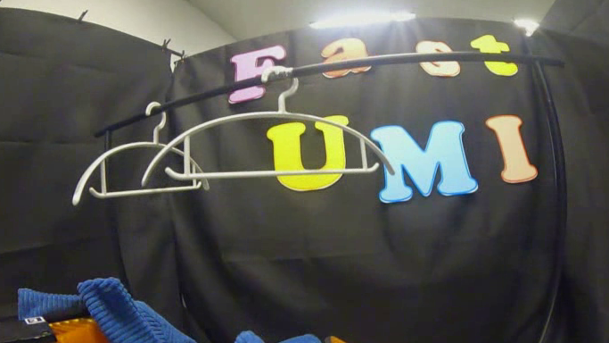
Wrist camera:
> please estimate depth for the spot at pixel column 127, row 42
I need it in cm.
Around 107.9 cm.
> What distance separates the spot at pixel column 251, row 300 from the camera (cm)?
93.2 cm or so.
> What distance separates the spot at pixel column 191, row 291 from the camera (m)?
0.993 m from the camera.
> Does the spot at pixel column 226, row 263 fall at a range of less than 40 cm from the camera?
No
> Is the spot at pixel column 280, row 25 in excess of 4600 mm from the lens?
No
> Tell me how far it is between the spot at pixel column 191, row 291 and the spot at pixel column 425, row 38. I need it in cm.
Straight line: 159.6 cm.
